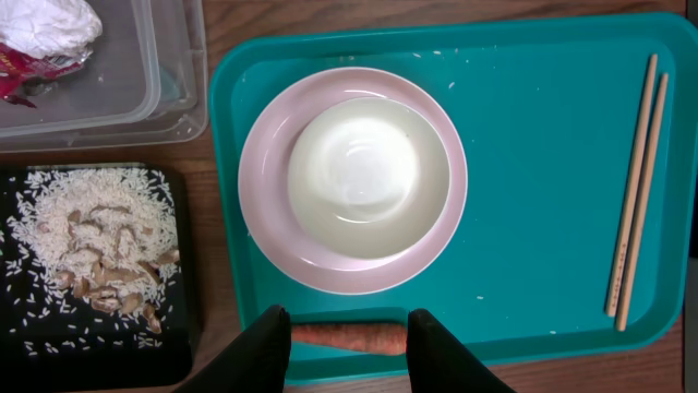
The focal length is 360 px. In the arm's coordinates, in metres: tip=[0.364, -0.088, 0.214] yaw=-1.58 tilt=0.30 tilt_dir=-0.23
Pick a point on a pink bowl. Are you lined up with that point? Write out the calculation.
Pink bowl: at (335, 273)
Where the gripper would land: (332, 197)
Gap right in the image ≈ 0.004 m
Gap up in the image ≈ -0.067 m
Image right, in the arm's axes = (cos(yaw), sin(yaw)) = (cos(-1.58), sin(-1.58)) = (-0.009, -1.000)
Image up, in the arm's axes = (-sin(yaw), cos(yaw)) = (1.000, -0.009)
Move = gap right × image right + gap up × image up = 0.004 × (-0.009, -1.000) + (-0.067) × (1.000, -0.009) = (-0.067, -0.003) m
New position = tip + move = (0.364, -0.088) + (-0.067, -0.003) = (0.297, -0.091) m
Distance to move = √((-0.067)² + (-0.003)²) = 0.067 m
Lined up (within 0.02 m)? 0.067 ≥ 0.02, so no
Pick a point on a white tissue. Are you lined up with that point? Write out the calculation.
White tissue: at (49, 27)
Where the gripper would land: (332, 197)
Gap right in the image ≈ -0.197 m
Gap up in the image ≈ 0.123 m
Image right, in the arm's axes = (cos(yaw), sin(yaw)) = (cos(-1.58), sin(-1.58)) = (-0.009, -1.000)
Image up, in the arm's axes = (-sin(yaw), cos(yaw)) = (1.000, -0.009)
Move = gap right × image right + gap up × image up = -0.197 × (-0.009, -1.000) + 0.123 × (1.000, -0.009) = (0.125, 0.196) m
New position = tip + move = (0.364, -0.088) + (0.125, 0.196) = (0.489, 0.108) m
Distance to move = √(0.125² + 0.196²) = 0.232 m
Lined up (within 0.02 m)? 0.232 ≥ 0.02, so no
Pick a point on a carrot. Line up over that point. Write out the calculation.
Carrot: at (378, 338)
Where the gripper would land: (332, 197)
Gap right in the image ≈ 0.042 m
Gap up in the image ≈ -0.125 m
Image right, in the arm's axes = (cos(yaw), sin(yaw)) = (cos(-1.58), sin(-1.58)) = (-0.009, -1.000)
Image up, in the arm's axes = (-sin(yaw), cos(yaw)) = (1.000, -0.009)
Move = gap right × image right + gap up × image up = 0.042 × (-0.009, -1.000) + (-0.125) × (1.000, -0.009) = (-0.125, -0.041) m
New position = tip + move = (0.364, -0.088) + (-0.125, -0.041) = (0.239, -0.129) m
Distance to move = √((-0.125)² + (-0.041)²) = 0.132 m
Lined up already (within 0.02 m)? 0.132 ≥ 0.02, so no
